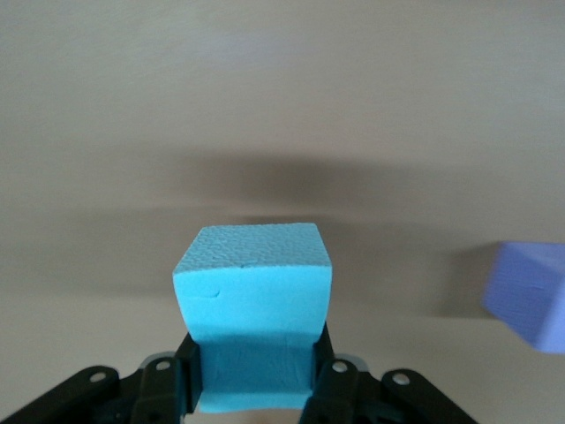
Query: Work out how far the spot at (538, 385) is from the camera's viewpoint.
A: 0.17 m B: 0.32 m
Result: B: 0.32 m
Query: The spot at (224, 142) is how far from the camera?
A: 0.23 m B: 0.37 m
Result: A: 0.23 m
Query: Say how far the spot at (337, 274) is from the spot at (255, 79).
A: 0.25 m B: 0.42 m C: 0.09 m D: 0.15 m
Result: D: 0.15 m
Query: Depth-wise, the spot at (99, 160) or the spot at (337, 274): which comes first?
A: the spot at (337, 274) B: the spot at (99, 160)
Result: B: the spot at (99, 160)
